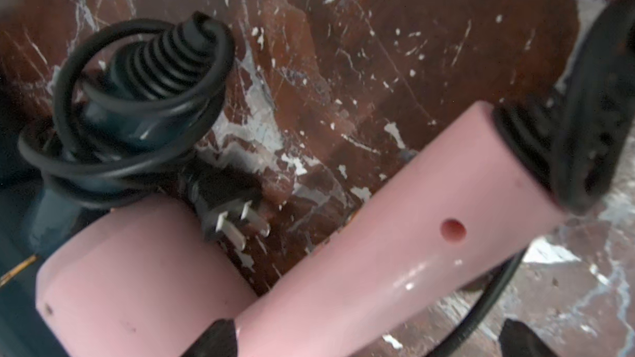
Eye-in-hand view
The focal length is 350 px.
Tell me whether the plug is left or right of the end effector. From what I can see, left.
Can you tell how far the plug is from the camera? About 0.152 m from the camera.
